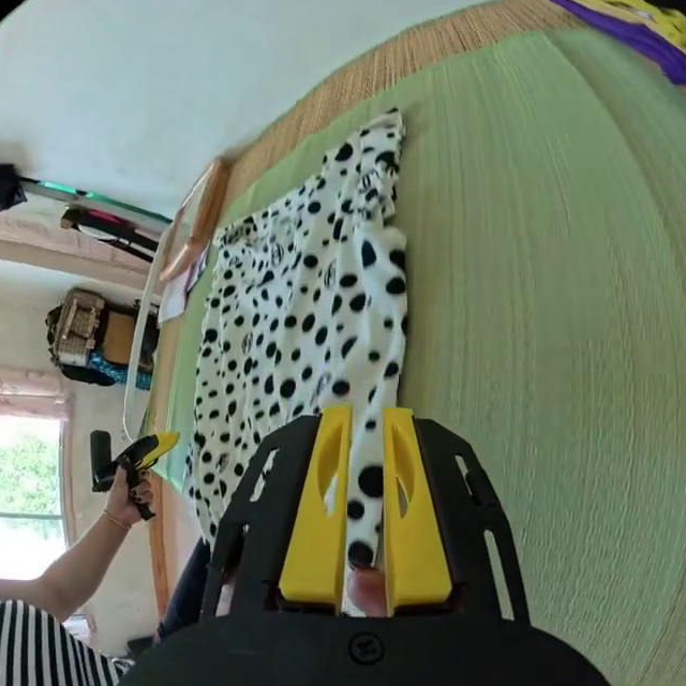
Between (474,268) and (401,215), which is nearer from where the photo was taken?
(474,268)

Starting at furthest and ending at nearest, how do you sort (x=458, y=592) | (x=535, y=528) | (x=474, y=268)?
(x=474, y=268), (x=535, y=528), (x=458, y=592)

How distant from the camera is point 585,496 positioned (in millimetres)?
129

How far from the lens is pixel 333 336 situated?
1.070 ft

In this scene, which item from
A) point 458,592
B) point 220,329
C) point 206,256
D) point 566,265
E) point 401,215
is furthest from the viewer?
point 206,256

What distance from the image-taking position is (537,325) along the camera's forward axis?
188 millimetres

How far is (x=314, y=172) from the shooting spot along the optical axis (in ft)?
1.590

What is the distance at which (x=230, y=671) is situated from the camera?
0.028 m

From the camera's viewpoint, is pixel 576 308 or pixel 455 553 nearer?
pixel 455 553

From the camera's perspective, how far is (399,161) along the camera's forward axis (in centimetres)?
34.5

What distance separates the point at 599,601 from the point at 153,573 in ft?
12.152

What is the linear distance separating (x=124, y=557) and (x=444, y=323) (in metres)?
3.622

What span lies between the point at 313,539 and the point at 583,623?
0.671 ft

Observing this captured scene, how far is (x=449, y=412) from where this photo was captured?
0.714 feet

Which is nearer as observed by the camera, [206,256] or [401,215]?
[401,215]

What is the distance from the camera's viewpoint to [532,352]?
7.33 inches

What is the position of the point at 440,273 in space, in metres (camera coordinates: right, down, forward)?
(0.085, -0.064, 0.260)

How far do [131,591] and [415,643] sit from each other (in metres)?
3.740

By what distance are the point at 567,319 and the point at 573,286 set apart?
0.026 meters

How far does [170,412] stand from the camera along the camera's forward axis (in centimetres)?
74.2

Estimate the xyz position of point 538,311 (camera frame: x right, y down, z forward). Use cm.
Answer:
(14.0, -3.0, 19.0)

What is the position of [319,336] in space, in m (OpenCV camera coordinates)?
(-0.027, -0.009, 0.347)

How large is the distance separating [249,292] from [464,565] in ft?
1.697
